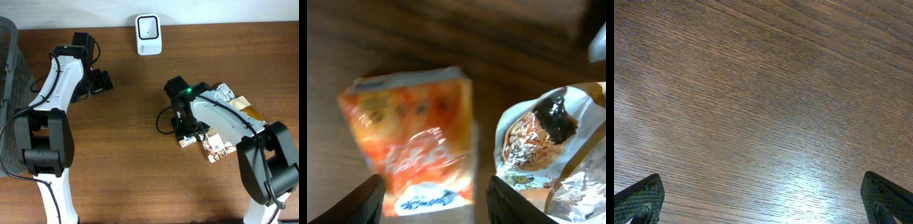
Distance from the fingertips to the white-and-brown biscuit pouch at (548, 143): 5.6 centimeters.
